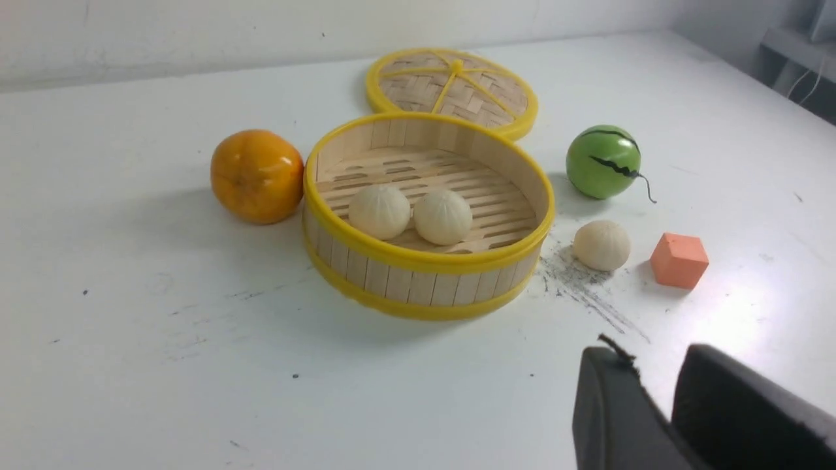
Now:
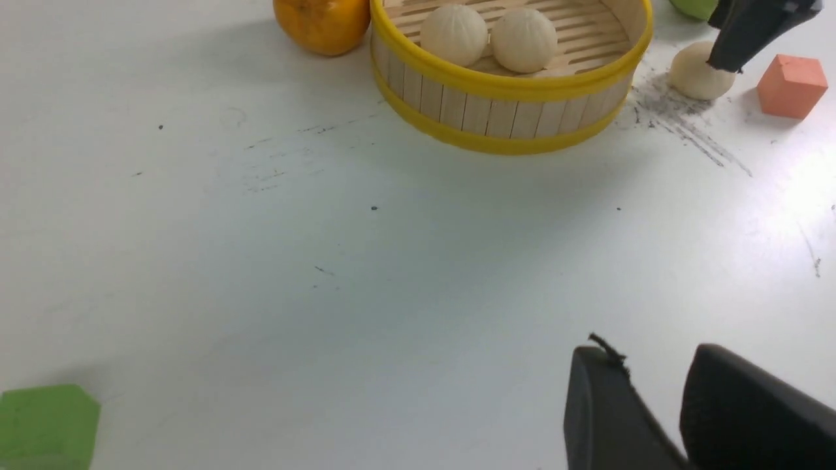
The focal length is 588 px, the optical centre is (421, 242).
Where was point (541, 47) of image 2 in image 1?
[458, 223]
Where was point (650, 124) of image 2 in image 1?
[558, 292]
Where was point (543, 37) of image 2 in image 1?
[458, 216]
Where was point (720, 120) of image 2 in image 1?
[620, 289]
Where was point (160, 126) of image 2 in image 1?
[85, 292]
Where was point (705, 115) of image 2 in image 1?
[606, 285]
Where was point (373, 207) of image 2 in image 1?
[295, 375]
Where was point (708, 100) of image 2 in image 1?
[608, 271]
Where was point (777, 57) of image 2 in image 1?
[664, 235]
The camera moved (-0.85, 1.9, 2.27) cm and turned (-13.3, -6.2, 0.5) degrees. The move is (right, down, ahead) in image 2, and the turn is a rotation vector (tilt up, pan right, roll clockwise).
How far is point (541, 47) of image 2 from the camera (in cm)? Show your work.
Match in image 1: (458, 223)
Lens distortion: small
Corrected for the turn = (458, 223) rotated by (13.3, 6.2, -0.5) degrees = (525, 81)
Shift in y = 81 - 47 = 34 px
Pixels from centre = 81 - 242 = -161 px
Depth = (focal length * move down - pixels from centre * move ahead) / shift = (588 * 1.9 - (-161) * 2.27) / 34 = (1117.2 - (-365.47)) / 34 = 1482.67 / 34 = 43.6 cm
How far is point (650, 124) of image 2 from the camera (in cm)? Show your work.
Match in image 1: (558, 292)
Lens distortion: small
Corrected for the turn = (558, 292) rotated by (13.3, 6.2, -0.5) degrees = (629, 152)
Shift in y = 152 - 124 = 28 px
Pixels from centre = 152 - 242 = -90 px
Depth = (focal length * move down - pixels from centre * move ahead) / shift = (588 * 1.9 - (-90) * 2.27) / 28 = (1117.2 - (-204.3)) / 28 = 1321.5 / 28 = 47.2 cm
